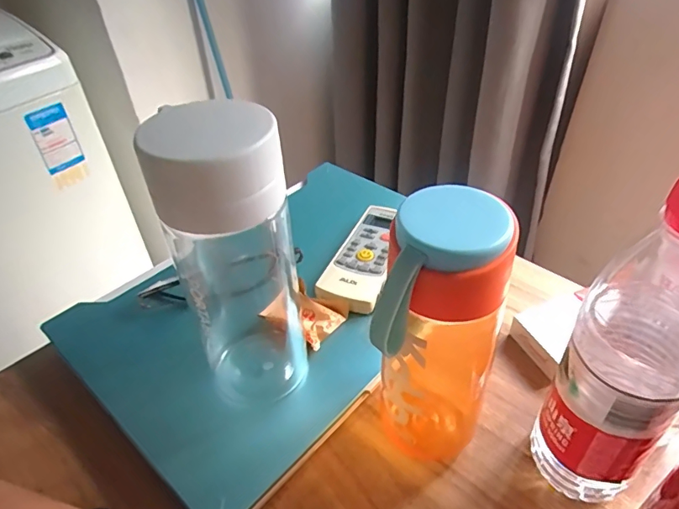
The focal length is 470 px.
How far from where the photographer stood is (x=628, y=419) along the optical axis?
237 millimetres

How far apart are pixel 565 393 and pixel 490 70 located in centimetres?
86.1

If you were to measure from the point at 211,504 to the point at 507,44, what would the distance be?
0.944 meters

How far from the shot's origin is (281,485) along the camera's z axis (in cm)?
31.5

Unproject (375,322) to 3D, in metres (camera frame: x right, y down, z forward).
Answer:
(0.018, 0.033, 0.235)

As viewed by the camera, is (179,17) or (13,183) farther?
(179,17)

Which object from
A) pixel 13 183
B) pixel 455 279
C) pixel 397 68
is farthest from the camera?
pixel 397 68

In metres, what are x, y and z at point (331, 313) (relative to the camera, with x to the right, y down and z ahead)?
(-0.006, 0.049, 0.395)

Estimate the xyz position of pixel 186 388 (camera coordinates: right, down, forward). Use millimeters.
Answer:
(-115, 101, 361)

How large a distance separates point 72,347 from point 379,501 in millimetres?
270

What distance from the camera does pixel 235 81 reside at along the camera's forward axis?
1194 millimetres

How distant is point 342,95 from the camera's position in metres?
1.331

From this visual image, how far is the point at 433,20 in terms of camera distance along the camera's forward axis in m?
1.099

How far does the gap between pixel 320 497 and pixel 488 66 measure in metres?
0.912

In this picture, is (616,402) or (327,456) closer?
(616,402)

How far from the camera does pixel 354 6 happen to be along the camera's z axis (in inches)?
45.08

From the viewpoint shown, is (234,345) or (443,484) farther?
(234,345)

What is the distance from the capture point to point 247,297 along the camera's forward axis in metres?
0.432

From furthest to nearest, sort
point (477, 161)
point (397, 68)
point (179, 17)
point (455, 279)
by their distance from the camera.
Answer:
point (397, 68) > point (477, 161) > point (179, 17) > point (455, 279)

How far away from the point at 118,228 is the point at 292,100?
58.3cm

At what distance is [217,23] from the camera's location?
1066 mm

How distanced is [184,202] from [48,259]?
0.932 m

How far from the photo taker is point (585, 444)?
0.266m
